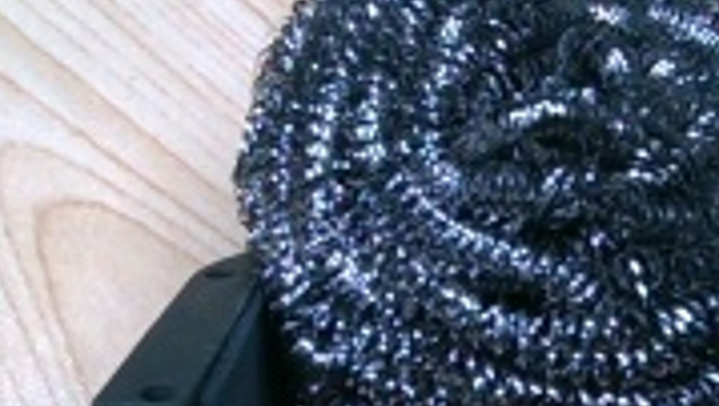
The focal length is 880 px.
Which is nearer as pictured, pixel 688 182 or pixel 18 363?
pixel 688 182

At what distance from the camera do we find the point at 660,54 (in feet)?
0.295

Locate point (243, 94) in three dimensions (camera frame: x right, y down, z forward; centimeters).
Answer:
(-1.8, -1.7, 14.4)

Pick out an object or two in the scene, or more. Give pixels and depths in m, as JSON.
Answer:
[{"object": "steel-wool scourer", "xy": [528, 194], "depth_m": 0.078}]

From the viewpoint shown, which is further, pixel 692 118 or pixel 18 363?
pixel 18 363

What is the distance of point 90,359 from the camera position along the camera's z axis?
12.0 centimetres

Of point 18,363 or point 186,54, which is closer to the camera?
point 18,363

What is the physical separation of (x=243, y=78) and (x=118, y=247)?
0.035 m

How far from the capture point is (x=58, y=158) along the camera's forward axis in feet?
0.463

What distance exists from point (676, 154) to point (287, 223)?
3.8 cm

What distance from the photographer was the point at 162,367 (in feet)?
0.237

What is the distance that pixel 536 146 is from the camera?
0.267ft

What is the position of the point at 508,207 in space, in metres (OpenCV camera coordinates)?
(0.013, 0.000, 0.078)

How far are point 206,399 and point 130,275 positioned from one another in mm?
62

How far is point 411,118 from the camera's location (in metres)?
0.083

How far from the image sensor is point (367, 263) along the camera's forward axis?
0.080m

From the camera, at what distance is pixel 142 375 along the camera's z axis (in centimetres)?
7.2
